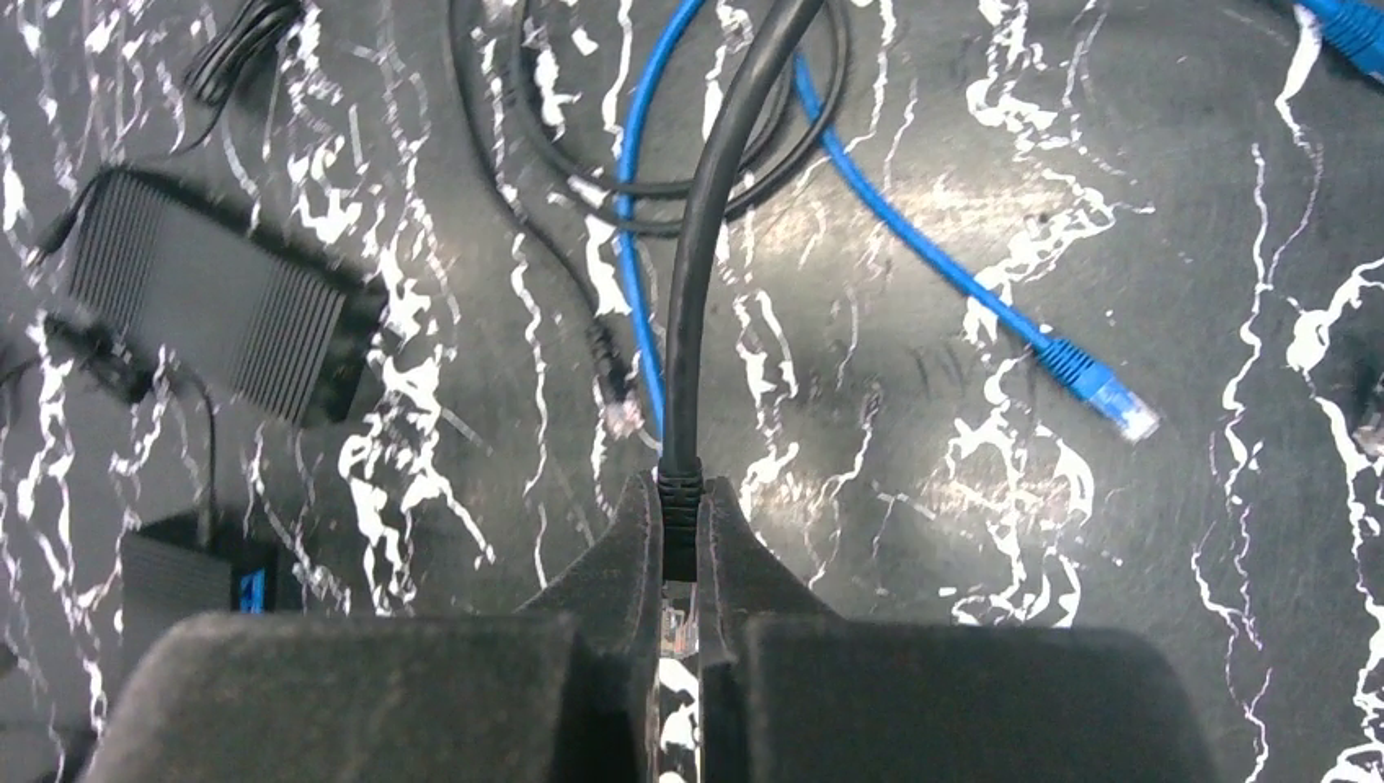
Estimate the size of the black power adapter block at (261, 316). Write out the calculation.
True size ≈ 14.4 cm
Edge pixels: (80, 231), (364, 364)
Apparent size = sqrt((364 - 80)^2 + (364 - 231)^2) = 314 px
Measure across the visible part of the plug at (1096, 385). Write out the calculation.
True size ≈ 4.4 cm
Edge pixels: (1048, 345), (1152, 432)
Apparent size = sqrt((1152 - 1048)^2 + (432 - 345)^2) = 136 px
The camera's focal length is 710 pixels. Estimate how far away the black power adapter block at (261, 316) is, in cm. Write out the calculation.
Depth = focal length * true size / apparent size = 710 * 14.4 / 314 = 32.6 cm
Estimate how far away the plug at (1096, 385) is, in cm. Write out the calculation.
Depth = focal length * true size / apparent size = 710 * 4.4 / 136 = 23.0 cm
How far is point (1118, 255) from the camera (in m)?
0.25
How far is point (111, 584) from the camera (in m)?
0.38
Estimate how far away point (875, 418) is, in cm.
28.0
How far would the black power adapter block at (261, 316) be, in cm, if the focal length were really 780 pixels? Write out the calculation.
Depth = focal length * true size / apparent size = 780 * 14.4 / 314 = 35.8 cm
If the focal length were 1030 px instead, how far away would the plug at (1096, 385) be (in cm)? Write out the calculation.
Depth = focal length * true size / apparent size = 1030 * 4.4 / 136 = 33.3 cm
